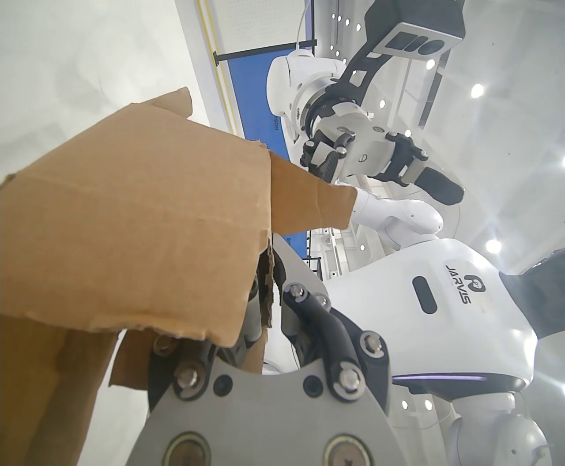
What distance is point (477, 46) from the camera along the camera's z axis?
289.8 centimetres

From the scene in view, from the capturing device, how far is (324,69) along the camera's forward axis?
0.249m

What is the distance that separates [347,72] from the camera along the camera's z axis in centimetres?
20.5

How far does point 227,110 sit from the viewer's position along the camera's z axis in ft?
9.018

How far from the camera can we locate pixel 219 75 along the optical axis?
247.8 cm

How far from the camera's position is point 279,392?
0.056 meters

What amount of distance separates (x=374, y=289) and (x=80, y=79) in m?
0.541

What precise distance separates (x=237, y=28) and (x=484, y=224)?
179.44 inches

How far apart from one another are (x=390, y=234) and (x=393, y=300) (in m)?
0.237

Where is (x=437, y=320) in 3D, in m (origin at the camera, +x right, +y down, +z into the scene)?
(0.274, 0.136, 0.330)

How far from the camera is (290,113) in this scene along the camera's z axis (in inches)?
10.61

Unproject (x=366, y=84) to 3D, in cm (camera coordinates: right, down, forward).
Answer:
(10.4, -16.5, 21.9)

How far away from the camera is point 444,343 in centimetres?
31.5

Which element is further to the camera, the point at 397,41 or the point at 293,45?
the point at 293,45

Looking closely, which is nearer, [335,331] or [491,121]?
[335,331]

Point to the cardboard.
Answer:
[131, 213]

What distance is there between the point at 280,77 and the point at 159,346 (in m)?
0.322

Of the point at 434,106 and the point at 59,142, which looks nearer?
the point at 59,142
